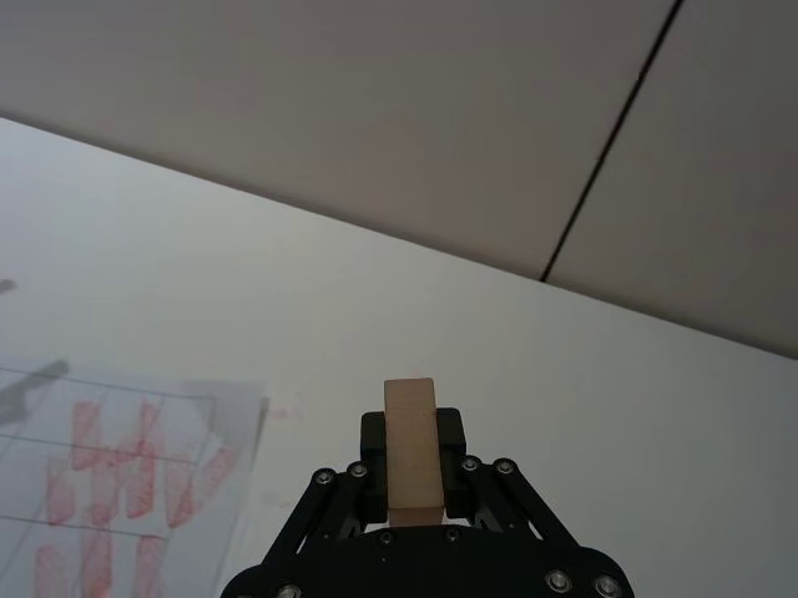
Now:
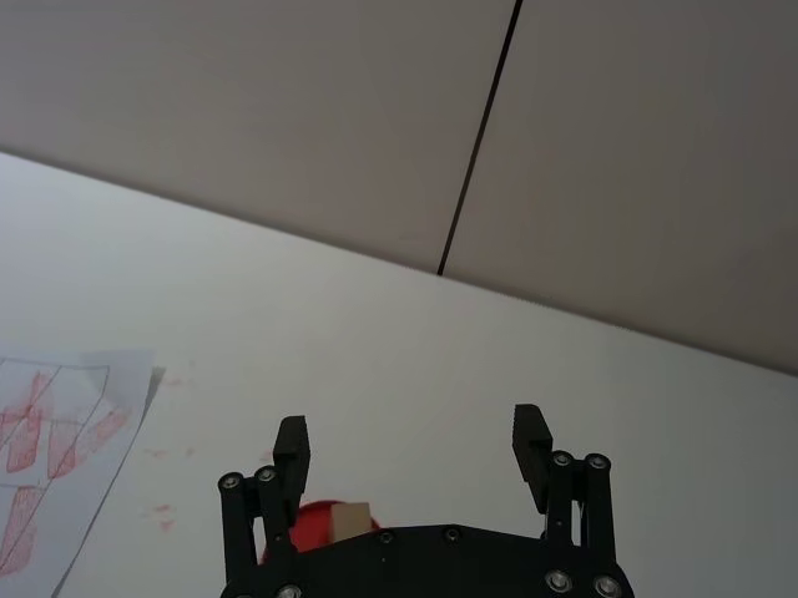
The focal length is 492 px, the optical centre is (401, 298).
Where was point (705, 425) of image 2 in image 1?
out of view
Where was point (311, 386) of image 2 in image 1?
hidden
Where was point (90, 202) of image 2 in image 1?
[177, 199]
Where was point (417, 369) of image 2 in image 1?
[533, 400]
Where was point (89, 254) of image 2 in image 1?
[182, 262]
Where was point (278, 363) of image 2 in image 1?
hidden
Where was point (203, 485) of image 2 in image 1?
hidden
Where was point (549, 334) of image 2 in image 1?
[670, 357]
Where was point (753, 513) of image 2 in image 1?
out of view
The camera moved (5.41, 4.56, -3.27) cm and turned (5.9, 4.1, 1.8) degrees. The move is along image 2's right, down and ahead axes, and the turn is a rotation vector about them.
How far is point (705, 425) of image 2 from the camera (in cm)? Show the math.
Same point in image 1: out of view, so can't triangulate
Depth by eye ~ 36.1 cm
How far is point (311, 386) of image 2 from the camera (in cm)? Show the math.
Same point in image 1: hidden, so can't triangulate
Depth by eye ~ 31.5 cm
